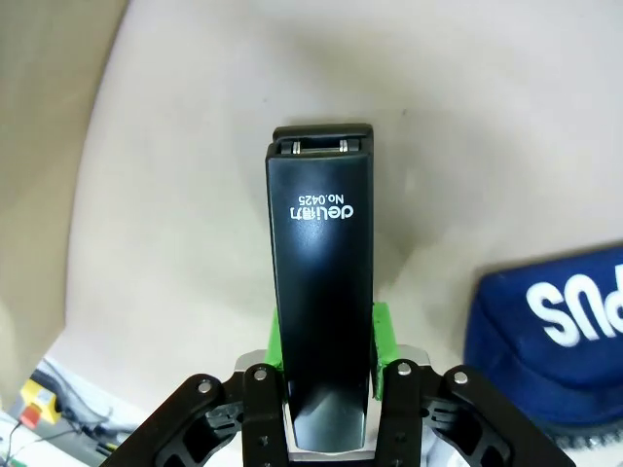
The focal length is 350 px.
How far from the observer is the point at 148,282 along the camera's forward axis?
181 millimetres

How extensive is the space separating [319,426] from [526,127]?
0.472ft

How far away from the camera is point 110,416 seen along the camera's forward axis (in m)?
0.537

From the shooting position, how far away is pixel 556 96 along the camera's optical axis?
114 millimetres

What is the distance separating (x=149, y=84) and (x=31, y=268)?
105 mm

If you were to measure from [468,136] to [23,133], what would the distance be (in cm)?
16.7

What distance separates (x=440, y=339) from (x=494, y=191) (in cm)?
8.8

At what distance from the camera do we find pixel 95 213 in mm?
161

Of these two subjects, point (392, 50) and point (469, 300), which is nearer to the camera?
point (392, 50)

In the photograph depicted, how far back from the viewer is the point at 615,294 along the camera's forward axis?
138 millimetres

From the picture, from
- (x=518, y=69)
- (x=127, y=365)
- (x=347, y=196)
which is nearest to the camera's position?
(x=347, y=196)

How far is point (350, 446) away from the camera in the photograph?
124mm

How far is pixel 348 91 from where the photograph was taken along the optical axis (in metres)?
0.125

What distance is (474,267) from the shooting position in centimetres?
15.8

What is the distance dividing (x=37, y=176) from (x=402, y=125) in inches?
5.81

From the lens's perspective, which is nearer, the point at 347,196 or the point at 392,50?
the point at 347,196

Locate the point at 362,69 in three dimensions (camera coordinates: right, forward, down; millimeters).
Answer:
(19, 120, -63)

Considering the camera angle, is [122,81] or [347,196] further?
[122,81]

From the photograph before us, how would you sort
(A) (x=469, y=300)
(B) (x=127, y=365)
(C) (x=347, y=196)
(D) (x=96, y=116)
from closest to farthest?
(C) (x=347, y=196)
(D) (x=96, y=116)
(A) (x=469, y=300)
(B) (x=127, y=365)

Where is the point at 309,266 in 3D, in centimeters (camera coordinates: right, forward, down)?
(-0.1, 9.6, 0.7)

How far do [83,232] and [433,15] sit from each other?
19.8 cm

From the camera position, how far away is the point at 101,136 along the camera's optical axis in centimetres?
14.0

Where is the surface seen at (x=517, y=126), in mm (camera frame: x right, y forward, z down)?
(84, 123, -46)
